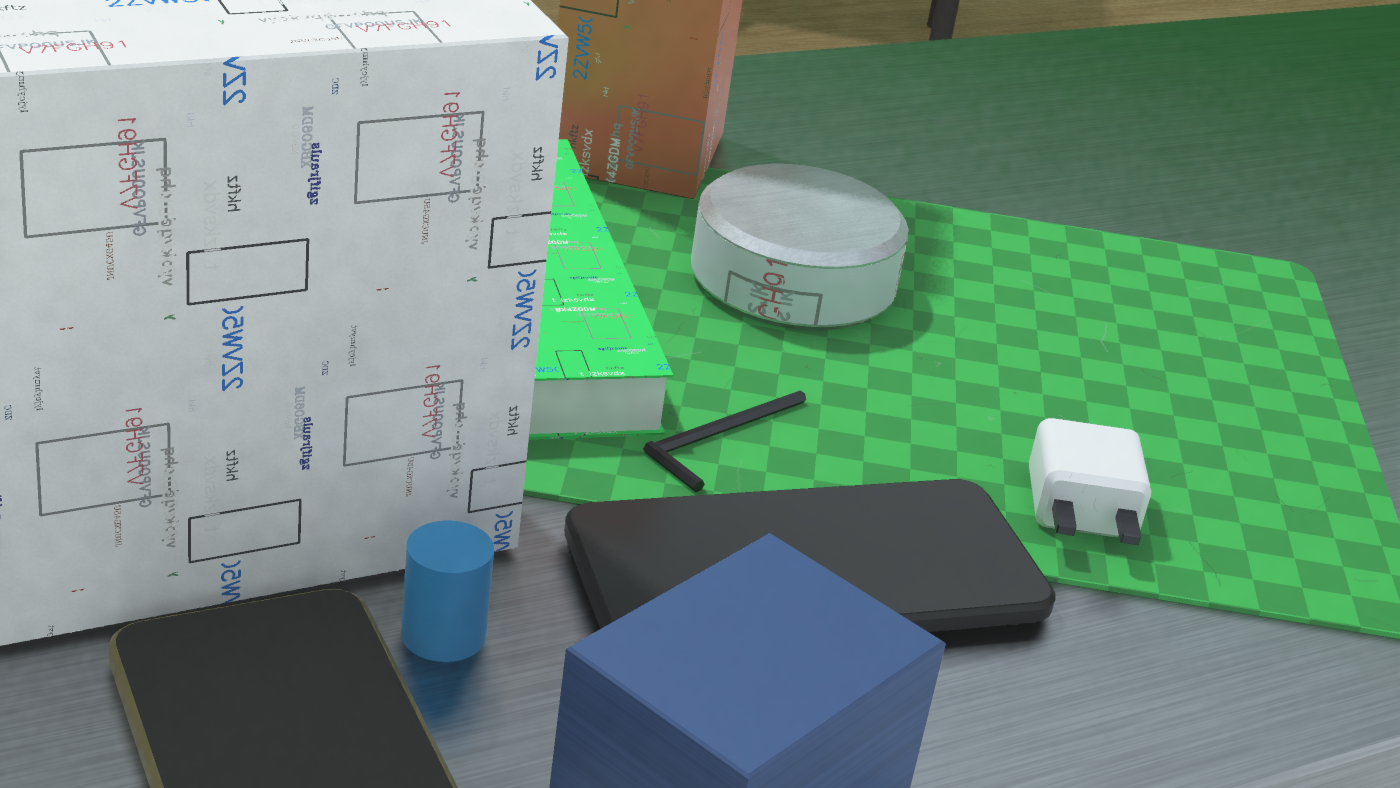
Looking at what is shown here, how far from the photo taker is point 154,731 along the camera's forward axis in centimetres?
54.6

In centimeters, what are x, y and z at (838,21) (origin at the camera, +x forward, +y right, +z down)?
(291.6, 20.1, -54.0)

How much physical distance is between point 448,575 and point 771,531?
12.4 centimetres

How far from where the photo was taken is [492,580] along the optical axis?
634 mm

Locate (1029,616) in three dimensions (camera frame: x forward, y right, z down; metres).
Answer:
(0.644, 0.106, 0.071)

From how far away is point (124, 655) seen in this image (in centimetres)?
57.0

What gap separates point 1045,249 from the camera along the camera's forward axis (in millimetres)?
880

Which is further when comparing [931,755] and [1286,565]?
[1286,565]

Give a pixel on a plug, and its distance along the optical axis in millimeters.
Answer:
(1089, 479), 683 millimeters

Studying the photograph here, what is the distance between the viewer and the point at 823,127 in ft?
3.17

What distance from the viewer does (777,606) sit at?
54.5 centimetres

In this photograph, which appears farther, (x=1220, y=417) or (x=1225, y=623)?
(x=1220, y=417)

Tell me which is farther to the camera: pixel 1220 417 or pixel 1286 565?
pixel 1220 417

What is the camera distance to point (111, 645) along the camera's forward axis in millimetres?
574

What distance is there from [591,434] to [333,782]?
20.1 cm

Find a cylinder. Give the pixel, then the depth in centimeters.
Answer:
(446, 590), 58.4 centimeters

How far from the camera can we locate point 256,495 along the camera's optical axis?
0.59 m

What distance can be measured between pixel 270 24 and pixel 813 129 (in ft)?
1.51

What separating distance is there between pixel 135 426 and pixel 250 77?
107 millimetres
